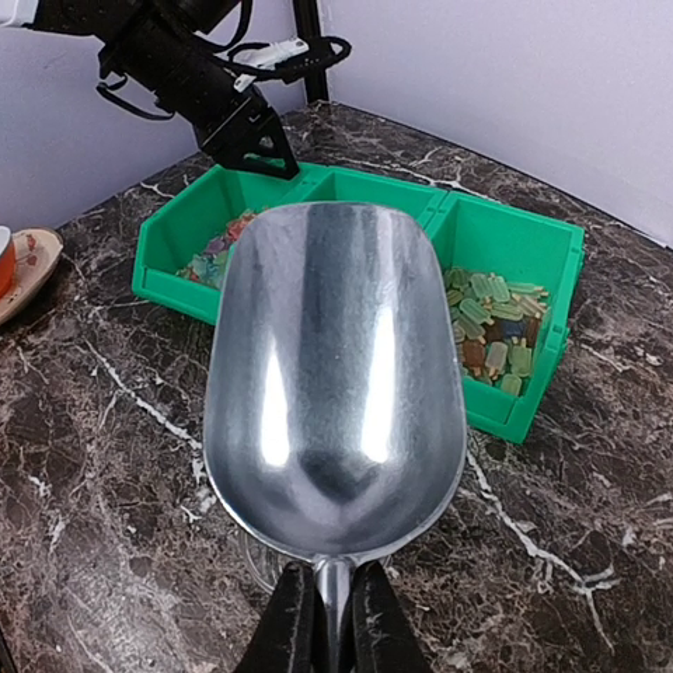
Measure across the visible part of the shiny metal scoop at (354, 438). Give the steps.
True size ≈ 5.6 cm
Edges: (205, 438), (464, 438)
Size in pixels = 464 − 205 = 259 px
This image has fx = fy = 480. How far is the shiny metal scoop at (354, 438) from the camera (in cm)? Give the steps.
Depth = focal length × true size ÷ size in pixels = 480 × 5.6 ÷ 259 = 10.4 cm
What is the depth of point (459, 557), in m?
0.271
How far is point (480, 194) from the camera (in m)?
0.526
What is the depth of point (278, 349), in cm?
11.3
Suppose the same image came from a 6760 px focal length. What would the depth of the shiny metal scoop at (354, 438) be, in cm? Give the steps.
Depth = focal length × true size ÷ size in pixels = 6760 × 5.6 ÷ 259 = 146.2 cm
